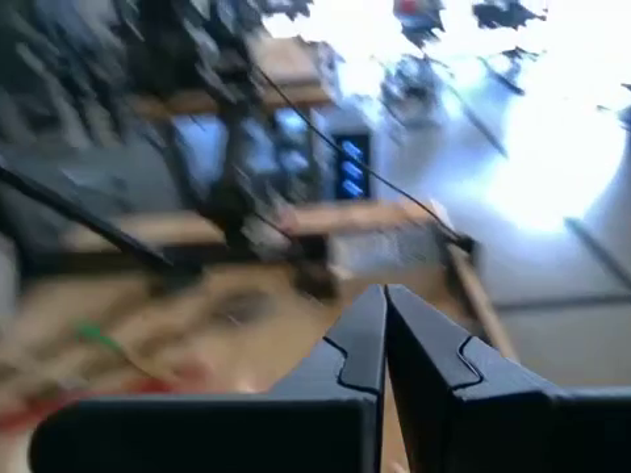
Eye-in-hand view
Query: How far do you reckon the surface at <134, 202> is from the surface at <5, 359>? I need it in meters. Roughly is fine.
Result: 2.32 meters
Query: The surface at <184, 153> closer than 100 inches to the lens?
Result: yes
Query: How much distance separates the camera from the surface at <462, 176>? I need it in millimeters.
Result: 2816 millimeters
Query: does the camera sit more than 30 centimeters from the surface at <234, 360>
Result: yes
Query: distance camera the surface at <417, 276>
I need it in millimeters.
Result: 649 millimeters
